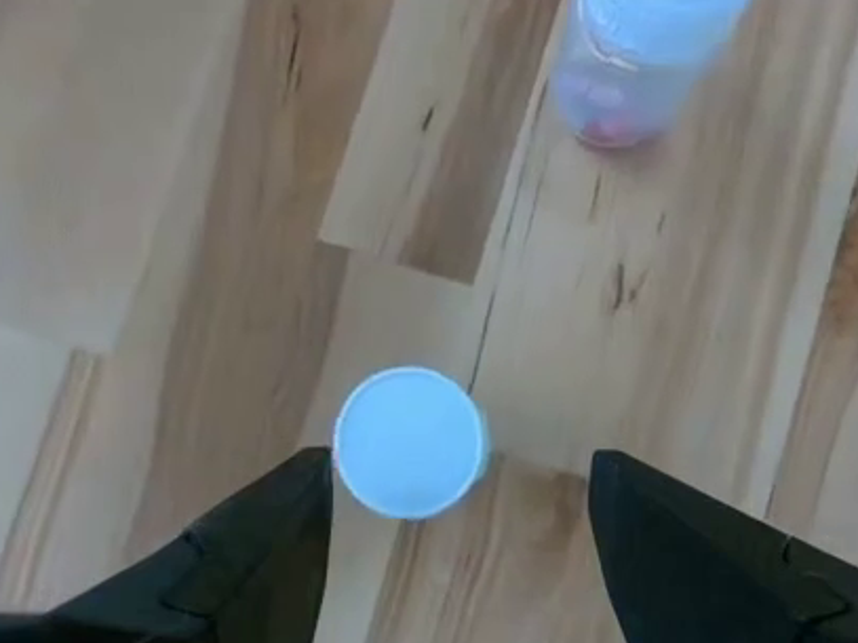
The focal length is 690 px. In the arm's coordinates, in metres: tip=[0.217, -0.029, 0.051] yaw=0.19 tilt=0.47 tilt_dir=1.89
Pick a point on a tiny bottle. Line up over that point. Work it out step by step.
Tiny bottle: at (648, 24)
Spot straight below the gripper: (472, 477)
Gap right in the image ≈ 0.035 m
Gap up in the image ≈ 0.086 m
Image right, in the arm's axes = (cos(yaw), sin(yaw)) = (cos(0.19), sin(0.19)) = (0.982, 0.189)
Image up, in the arm's axes = (-sin(yaw), cos(yaw)) = (-0.189, 0.982)
Move = gap right * image right + gap up * image up = 0.035 * (0.982, 0.189) + 0.086 * (-0.189, 0.982) = (0.018, 0.091) m
Goal = tip + move = (0.217, -0.029) + (0.018, 0.091) = (0.235, 0.062) m
Distance to move = sqrt(0.018^2 + 0.091^2) = 0.093 m
Lined up to begin with (within 0.02 m)? 0.093 >= 0.02, so no
